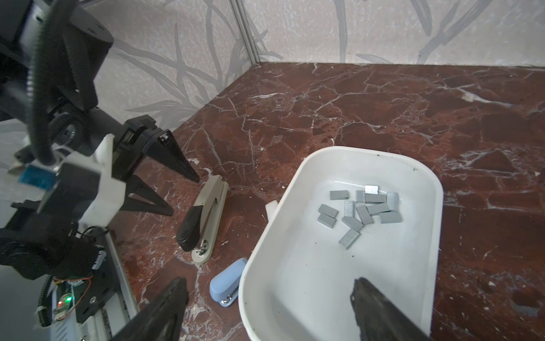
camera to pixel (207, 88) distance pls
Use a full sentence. The camera is separated from pixel (207, 88) by 76.4 cm.
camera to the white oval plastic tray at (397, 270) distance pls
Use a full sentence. The camera is separated from the white oval plastic tray at (397, 270) by 23.2 cm.
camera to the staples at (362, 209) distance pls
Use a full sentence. The camera is separated from the staples at (362, 209) by 28.7 cm.
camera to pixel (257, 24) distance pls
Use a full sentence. The camera is separated from pixel (257, 24) by 74.5 cm.
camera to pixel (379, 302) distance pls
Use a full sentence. The camera is separated from pixel (379, 302) by 7.3 cm.
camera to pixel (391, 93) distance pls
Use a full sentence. The camera is separated from pixel (391, 93) by 43.7 cm.
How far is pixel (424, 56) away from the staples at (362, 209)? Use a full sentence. The straight-line distance between pixel (424, 56) and the staples at (362, 209) is 43.5 cm.
